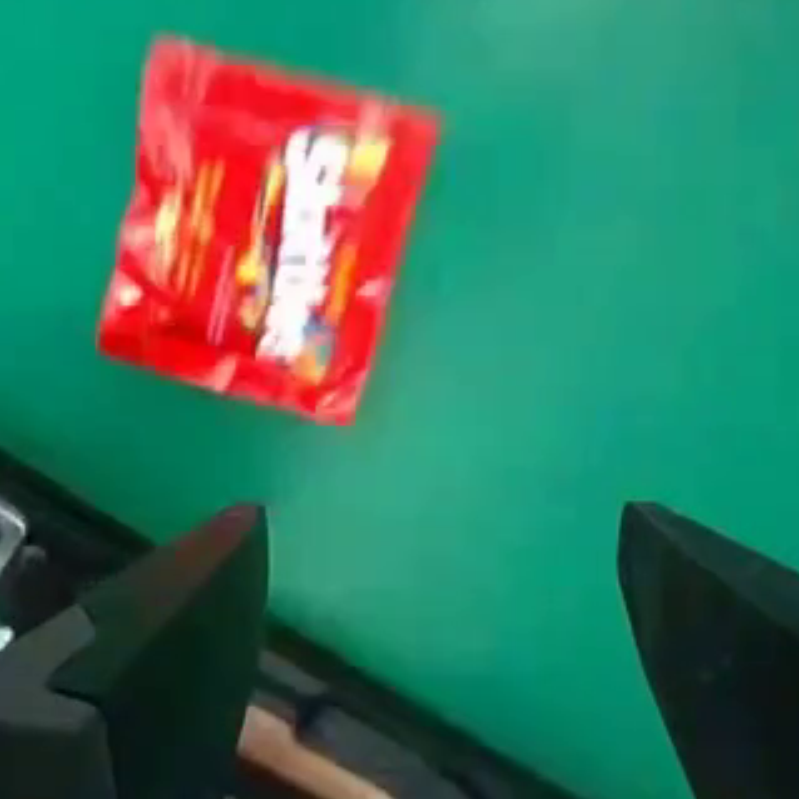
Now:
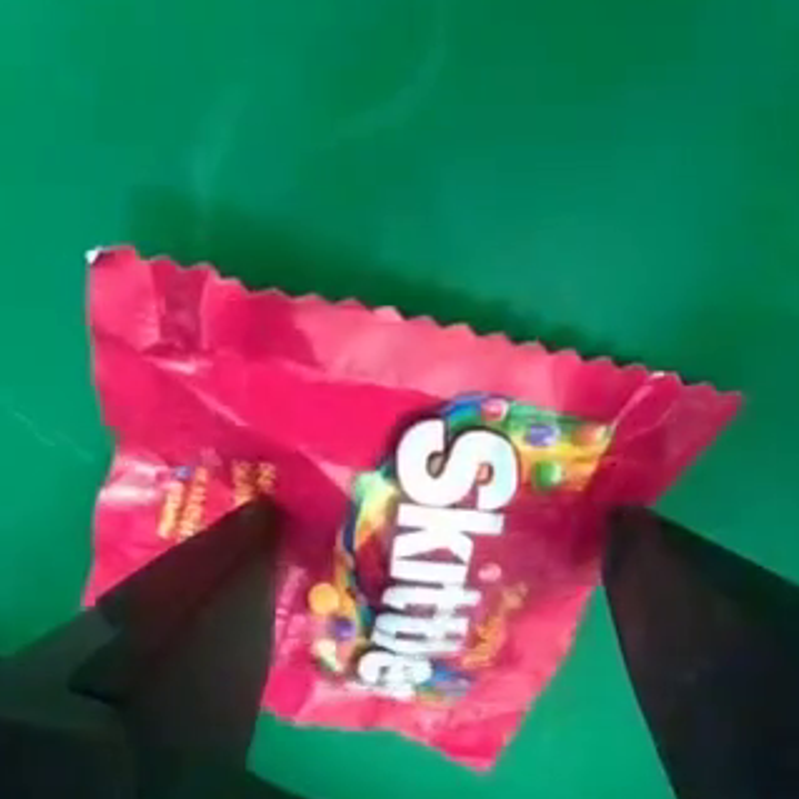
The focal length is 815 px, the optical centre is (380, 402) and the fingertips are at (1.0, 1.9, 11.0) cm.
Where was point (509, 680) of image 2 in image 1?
[354, 332]
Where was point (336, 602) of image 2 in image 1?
[253, 272]
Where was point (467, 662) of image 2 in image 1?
[330, 313]
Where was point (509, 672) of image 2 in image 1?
[354, 326]
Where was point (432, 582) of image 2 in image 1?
[305, 236]
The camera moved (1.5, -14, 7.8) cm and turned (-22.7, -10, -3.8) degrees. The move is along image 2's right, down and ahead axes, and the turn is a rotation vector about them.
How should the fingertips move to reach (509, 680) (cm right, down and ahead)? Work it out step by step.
Match in image 1: (354, 332)
Lens distortion: small
With the camera's turn undone = (354, 332) rotated by (22.7, 10, 3.8) degrees = (522, -24)
Parallax in y = -24 - 680 = -704 px
Pixels from centre = -24 - 402 = -426 px
Depth = (focal length * move down - pixels from centre * move ahead) / parallax = (815 * (-14) - (-426) * 7.8) / (-704) = (-11410 - (-3322.8)) / (-704) = -8087.2 / (-704) = 11.5 cm
Right of the camera = (x - centre x) * depth / focal length = (509 - 380) * 11.5 / 815 = 1.8 cm
Down from the camera = (y - centre y) * depth / focal length = (680 - 402) * 11.5 / 815 = 3.9 cm
From the fingertips = (right, down, depth) - fingertips = (1.8, 3.9, 11.5) - (1.0, 1.9, 11.0) = (0.8, 2.0, 0.5) cm
Between the fingers? no
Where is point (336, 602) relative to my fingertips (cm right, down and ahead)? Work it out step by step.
Match in image 1: (253, 272)
Lens distortion: small
With the camera's turn undone = (253, 272) rotated by (22.7, 10, 3.8) degrees = (411, -104)
Parallax in y = -104 - 602 = -706 px
Pixels from centre = -104 - 402 = -506 px
Depth = (focal length * move down - pixels from centre * move ahead) / parallax = (815 * (-14) - (-506) * 7.8) / (-706) = (-11410 - (-3946.8)) / (-706) = -7463.2 / (-706) = 10.6 cm
Right of the camera = (x - centre x) * depth / focal length = (336 - 380) * 10.6 / 815 = -0.6 cm
Down from the camera = (y - centre y) * depth / focal length = (602 - 402) * 10.6 / 815 = 2.6 cm
From the fingertips = (right, down, depth) - fingertips = (-0.6, 2.6, 10.6) - (1.0, 1.9, 11.0) = (-1.6, 0.7, -0.4) cm
Between the fingers? yes
